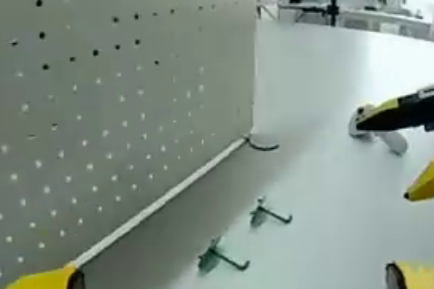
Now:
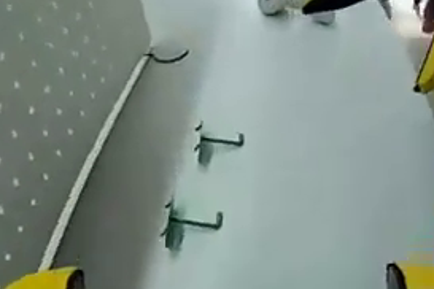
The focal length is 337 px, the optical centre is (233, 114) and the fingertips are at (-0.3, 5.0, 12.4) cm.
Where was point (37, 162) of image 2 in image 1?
[116, 185]
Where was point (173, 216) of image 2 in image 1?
[213, 248]
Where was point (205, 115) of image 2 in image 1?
[271, 193]
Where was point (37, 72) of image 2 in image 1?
[144, 121]
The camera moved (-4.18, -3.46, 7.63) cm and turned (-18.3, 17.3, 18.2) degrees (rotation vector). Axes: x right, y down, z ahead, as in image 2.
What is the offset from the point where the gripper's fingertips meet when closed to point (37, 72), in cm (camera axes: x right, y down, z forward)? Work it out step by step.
In image 1: (144, 121)
Lens distortion: too large to triangulate
Depth by eye ≈ 23.5 cm
Right of the camera ≈ -15.6 cm
Down from the camera ≈ -3.4 cm
Offset = (right, down, depth) − fingertips = (-15.6, -3.4, 23.5) − (-0.3, 5.0, 12.4) = (-15.3, -8.4, 11.1) cm
If I closed now, would that point be between the fingertips? no
